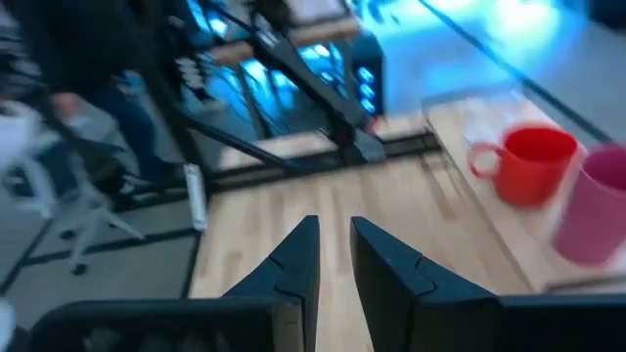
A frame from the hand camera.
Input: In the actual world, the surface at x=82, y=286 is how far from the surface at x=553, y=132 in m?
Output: Just about 2.09 metres.
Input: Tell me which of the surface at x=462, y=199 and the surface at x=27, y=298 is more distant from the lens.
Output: Looks like the surface at x=27, y=298.
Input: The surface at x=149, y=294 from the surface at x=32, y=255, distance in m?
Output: They're about 0.97 metres apart.
